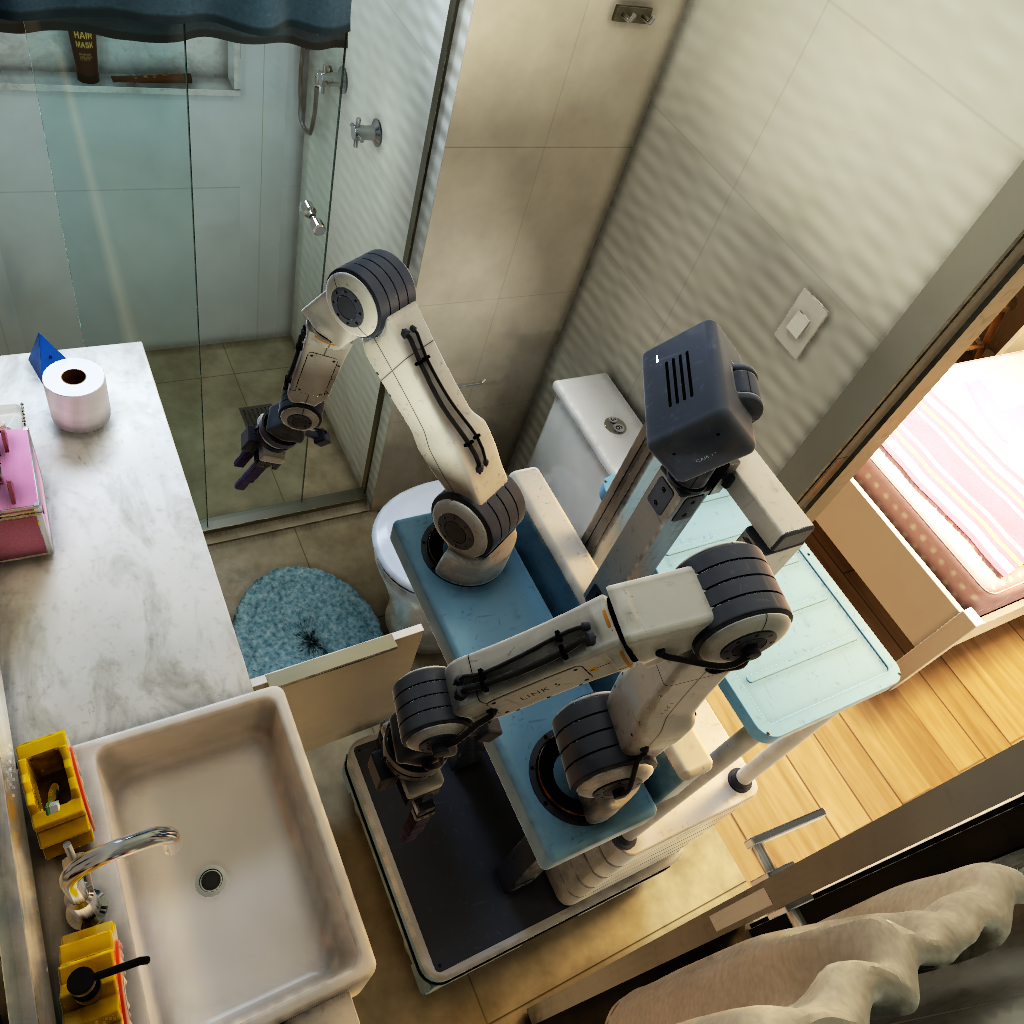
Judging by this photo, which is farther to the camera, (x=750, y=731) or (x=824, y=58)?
(x=824, y=58)

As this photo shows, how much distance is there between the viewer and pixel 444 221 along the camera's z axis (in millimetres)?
1855

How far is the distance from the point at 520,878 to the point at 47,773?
975mm

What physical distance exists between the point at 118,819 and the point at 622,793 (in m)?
0.804

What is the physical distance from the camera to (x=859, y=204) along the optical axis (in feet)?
4.723

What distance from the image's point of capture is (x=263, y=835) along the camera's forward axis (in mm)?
1302

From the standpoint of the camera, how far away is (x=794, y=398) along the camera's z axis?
5.432ft

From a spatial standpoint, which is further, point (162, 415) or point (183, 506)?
point (162, 415)

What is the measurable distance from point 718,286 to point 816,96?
412 mm

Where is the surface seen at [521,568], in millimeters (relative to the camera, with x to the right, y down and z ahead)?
(15, 87, 1248)

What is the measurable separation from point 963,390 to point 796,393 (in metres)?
1.823

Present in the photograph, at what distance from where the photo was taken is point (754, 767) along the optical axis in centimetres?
161.2

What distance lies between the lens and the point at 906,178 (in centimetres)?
135.5

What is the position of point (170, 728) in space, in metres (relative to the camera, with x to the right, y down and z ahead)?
(-0.528, 0.335, 1.261)

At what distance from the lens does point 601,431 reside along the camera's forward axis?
6.667ft

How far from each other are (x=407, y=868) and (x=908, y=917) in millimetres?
1372

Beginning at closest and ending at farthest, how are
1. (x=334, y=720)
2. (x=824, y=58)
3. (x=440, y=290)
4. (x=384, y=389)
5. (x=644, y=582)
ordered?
(x=644, y=582)
(x=824, y=58)
(x=334, y=720)
(x=440, y=290)
(x=384, y=389)

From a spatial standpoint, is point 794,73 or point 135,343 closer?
point 794,73

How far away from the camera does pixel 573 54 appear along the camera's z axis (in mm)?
1664

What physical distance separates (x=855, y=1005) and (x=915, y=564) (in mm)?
2259

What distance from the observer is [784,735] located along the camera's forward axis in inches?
46.15

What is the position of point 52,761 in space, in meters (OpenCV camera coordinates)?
(-0.638, 0.347, 1.133)

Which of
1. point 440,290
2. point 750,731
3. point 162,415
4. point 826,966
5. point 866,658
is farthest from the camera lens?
point 440,290
